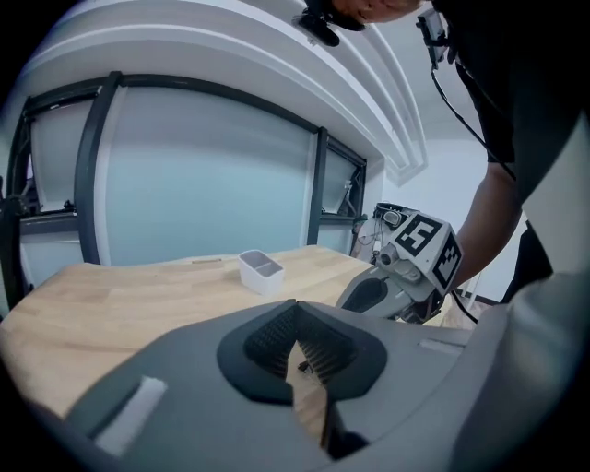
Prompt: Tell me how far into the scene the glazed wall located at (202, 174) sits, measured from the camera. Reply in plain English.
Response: It's 76.5 centimeters away.

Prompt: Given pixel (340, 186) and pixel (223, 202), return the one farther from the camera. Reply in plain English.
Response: It's pixel (340, 186).

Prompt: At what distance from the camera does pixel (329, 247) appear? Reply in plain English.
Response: It's about 169.3 centimeters away.

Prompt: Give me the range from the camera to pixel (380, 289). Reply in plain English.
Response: It's 17.7 centimeters away.

